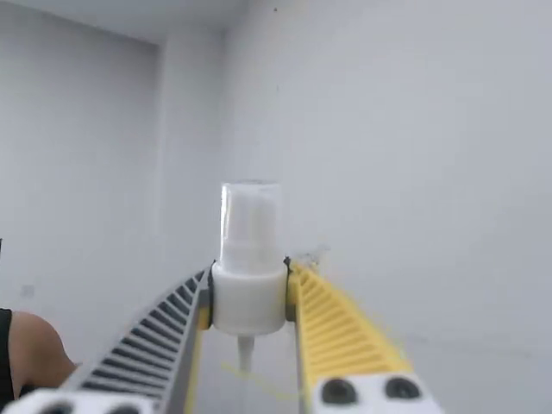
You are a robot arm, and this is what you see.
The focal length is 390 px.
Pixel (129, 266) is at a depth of 140.6 cm.
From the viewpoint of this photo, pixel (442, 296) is 59.8 cm away.
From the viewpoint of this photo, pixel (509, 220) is 52.2 cm away.
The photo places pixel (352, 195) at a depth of 77.2 cm.
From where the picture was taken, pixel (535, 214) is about 49.7 cm away.
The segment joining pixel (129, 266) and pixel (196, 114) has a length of 59.3 cm.
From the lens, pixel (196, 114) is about 134.4 cm away.
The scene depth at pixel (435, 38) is 63.1 cm.
